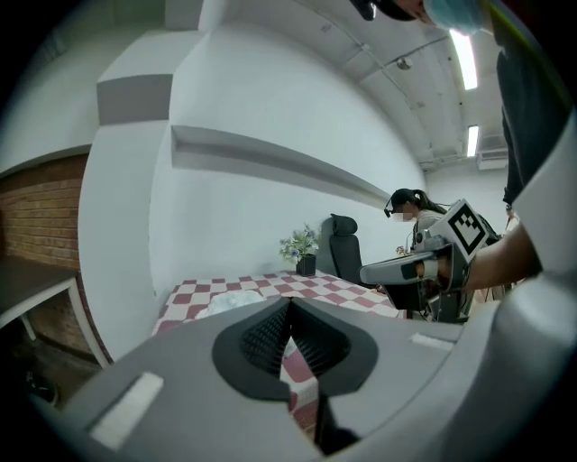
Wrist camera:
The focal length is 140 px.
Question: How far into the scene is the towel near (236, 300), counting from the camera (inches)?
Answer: 11.6in

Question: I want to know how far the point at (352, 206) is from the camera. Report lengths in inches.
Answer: 49.3in

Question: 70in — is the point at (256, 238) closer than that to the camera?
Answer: yep

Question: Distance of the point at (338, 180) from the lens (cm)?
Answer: 112.8cm

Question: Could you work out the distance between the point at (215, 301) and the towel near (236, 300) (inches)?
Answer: 2.1in

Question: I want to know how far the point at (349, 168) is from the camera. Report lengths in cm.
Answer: 98.1cm

